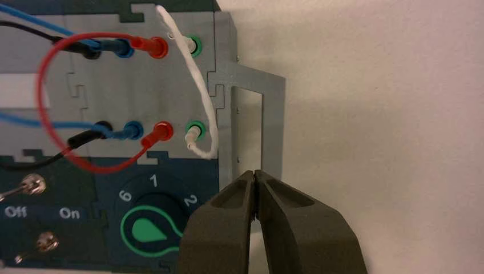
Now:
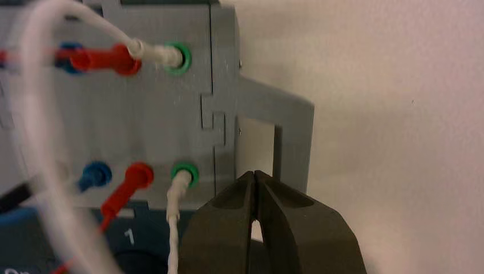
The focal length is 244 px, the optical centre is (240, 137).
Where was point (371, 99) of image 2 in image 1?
[343, 86]
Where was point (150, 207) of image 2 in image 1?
[170, 156]
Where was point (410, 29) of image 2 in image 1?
[370, 31]
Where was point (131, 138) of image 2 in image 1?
[158, 104]
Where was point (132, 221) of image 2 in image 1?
[155, 168]
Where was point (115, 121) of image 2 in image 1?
[148, 91]
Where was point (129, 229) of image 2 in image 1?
[154, 175]
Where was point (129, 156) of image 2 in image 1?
[157, 117]
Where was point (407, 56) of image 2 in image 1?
[369, 52]
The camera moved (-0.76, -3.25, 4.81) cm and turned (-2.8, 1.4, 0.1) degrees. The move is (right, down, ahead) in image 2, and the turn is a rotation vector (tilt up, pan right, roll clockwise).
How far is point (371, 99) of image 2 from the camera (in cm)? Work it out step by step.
Match in image 1: (343, 86)
Lens distortion: small
With the camera's turn undone = (343, 86) rotated by (2.8, -1.4, -0.1) degrees = (337, 74)
Disparity in x = 337 − 371 = -34 px
Pixels from centre = 337 − 240 = 97 px
Depth = (focal length × move right − pixels from centre × move ahead) ÷ disparity = (244 × (-0.76) − 97 × 4.81) ÷ (-34) = (-185.44 − 466.57) ÷ (-34) = -652.01 ÷ (-34) = 19.2 cm
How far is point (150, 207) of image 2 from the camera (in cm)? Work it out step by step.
Match in image 1: (170, 156)
Lens distortion: small
With the camera's turn undone = (170, 156) rotated by (2.8, -1.4, -0.1) degrees = (164, 144)
Disparity in y = 144 − 207 = -63 px
Pixels from centre = 144 − 137 = 7 px
Depth = (focal length × move down − pixels from centre × move ahead) ÷ disparity = (244 × (-3.25) − 7 × 4.81) ÷ (-63) = (-793 − 33.67) ÷ (-63) = -826.67 ÷ (-63) = 13.1 cm
